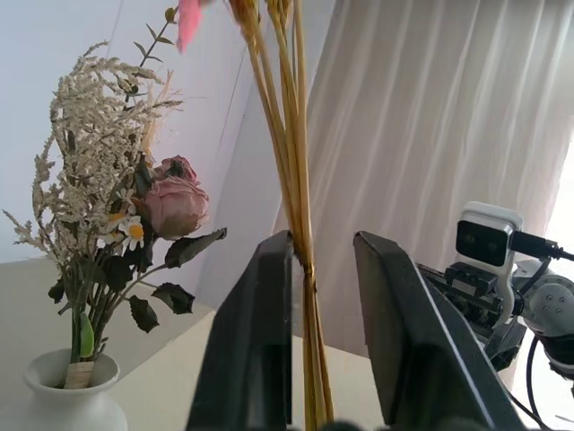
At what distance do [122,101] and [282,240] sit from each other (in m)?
0.176

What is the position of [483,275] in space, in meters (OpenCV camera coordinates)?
(0.158, 0.046, 0.277)

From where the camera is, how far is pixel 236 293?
71 mm

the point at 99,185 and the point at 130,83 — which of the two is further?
the point at 130,83

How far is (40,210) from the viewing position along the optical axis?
0.648ft

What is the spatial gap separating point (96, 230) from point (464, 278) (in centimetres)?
26.6

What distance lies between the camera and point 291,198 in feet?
0.319

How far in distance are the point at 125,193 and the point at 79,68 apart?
0.246ft

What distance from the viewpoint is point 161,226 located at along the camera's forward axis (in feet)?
0.694

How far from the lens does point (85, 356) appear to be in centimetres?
20.9

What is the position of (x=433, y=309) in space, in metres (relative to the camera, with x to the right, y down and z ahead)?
(0.028, 0.017, 0.067)

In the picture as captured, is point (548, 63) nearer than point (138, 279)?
No

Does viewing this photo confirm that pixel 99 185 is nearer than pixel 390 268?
No

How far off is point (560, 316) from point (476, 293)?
0.454 ft

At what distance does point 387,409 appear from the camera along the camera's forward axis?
7.5 centimetres

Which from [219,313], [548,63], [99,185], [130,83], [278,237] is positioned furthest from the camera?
[548,63]

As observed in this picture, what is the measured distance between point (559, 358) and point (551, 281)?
0.093m

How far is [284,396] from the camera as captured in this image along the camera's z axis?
6.2 centimetres

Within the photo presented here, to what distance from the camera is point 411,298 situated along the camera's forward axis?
0.223ft

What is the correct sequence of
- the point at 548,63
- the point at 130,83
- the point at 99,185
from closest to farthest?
1. the point at 99,185
2. the point at 130,83
3. the point at 548,63

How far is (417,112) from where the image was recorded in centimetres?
157.0

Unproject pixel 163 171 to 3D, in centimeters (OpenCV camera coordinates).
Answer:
(-7.7, -2.9, 22.1)

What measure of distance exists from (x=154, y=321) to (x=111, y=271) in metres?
0.039
